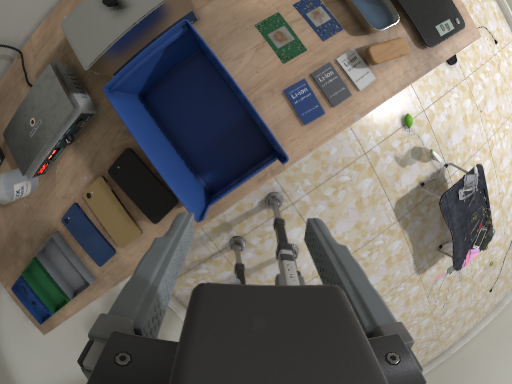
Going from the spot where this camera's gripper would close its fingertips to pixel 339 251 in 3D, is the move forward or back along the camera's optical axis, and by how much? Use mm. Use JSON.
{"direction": "back", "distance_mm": 43}

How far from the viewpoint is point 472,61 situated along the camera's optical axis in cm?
116.1

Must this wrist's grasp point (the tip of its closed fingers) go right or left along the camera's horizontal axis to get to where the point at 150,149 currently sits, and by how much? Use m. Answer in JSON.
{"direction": "left", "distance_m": 0.142}

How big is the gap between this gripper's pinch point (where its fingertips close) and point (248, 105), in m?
0.206

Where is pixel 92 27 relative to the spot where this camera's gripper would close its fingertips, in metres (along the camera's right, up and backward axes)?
(-0.234, 0.263, -0.095)

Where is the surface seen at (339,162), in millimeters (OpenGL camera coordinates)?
(456, 161, -1333)

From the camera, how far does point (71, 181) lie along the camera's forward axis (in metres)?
0.442

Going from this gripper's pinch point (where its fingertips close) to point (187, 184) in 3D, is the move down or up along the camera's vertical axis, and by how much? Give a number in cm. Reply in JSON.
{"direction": "up", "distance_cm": 3.5}

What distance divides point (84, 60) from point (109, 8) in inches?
3.35

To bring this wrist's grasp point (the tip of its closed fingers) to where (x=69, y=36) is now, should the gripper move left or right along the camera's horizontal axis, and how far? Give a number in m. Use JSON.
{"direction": "left", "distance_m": 0.280}

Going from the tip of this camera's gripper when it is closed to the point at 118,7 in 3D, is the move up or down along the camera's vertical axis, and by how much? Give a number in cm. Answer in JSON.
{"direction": "up", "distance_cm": 28.5}

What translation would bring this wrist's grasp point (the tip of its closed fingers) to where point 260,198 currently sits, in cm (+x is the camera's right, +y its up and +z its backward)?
(2.8, -1.2, -120.7)

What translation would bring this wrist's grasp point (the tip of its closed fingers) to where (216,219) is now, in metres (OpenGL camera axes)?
(-0.216, -0.130, -1.233)

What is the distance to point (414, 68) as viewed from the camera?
40.0 centimetres

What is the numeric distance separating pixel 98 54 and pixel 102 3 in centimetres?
8.6

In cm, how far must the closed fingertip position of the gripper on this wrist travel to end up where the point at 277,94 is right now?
31.5

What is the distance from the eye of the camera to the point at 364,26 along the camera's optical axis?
37.1 cm

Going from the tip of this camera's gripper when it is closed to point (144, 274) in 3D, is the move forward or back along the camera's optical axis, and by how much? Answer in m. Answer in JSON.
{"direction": "back", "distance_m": 0.073}

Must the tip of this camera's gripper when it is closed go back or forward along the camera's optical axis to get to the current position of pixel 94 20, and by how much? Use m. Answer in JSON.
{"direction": "forward", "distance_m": 0.092}

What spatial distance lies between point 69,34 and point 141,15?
0.128 m
